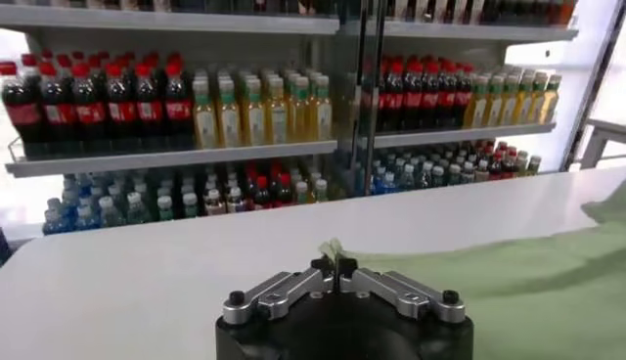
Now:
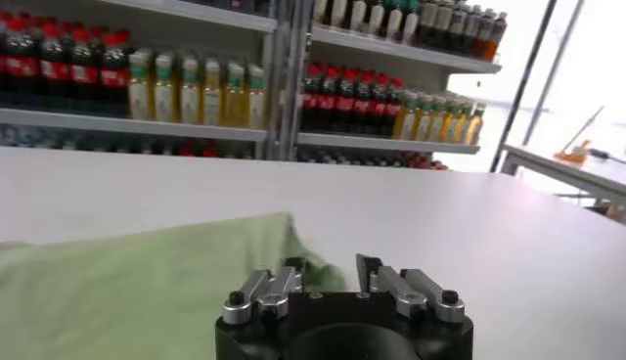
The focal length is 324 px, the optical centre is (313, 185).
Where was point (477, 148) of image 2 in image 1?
[553, 124]
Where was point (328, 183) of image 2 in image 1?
[477, 217]
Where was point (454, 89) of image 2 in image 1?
[514, 62]
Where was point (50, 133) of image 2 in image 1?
[118, 172]
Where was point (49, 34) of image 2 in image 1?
[109, 73]
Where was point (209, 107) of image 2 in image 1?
[277, 124]
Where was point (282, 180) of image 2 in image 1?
[430, 222]
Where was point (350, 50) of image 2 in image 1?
[403, 37]
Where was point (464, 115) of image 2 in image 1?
[537, 92]
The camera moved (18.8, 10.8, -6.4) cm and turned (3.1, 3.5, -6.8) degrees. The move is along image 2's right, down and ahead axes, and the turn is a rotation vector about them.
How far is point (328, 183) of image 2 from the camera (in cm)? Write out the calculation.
Same point in image 1: (477, 217)
Lens distortion: small
Without the rotation = (477, 217) rotated by (-3.1, -3.5, 6.8) degrees = (448, 251)
Parallax in x = 448 - 328 = 120 px
Pixels from centre = 448 - 313 = 135 px
Depth = (focal length · move right - pixels from centre · move ahead) / parallax = (324 · 18.8 - 135 · (-6.4)) / 120 = (6091.2 - (-864)) / 120 = 6955.2 / 120 = 58.0 cm
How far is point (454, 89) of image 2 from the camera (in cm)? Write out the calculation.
Same point in image 1: (514, 62)
Lens distortion: small
Without the rotation = (514, 62) rotated by (-3.1, -3.5, 6.8) degrees = (496, 108)
Parallax in x = 496 - 454 = 42 px
Pixels from centre = 496 - 313 = 183 px
Depth = (focal length · move right - pixels from centre · move ahead) / parallax = (324 · 18.8 - 183 · (-6.4)) / 42 = (6091.2 - (-1171.2)) / 42 = 7262.4 / 42 = 172.9 cm
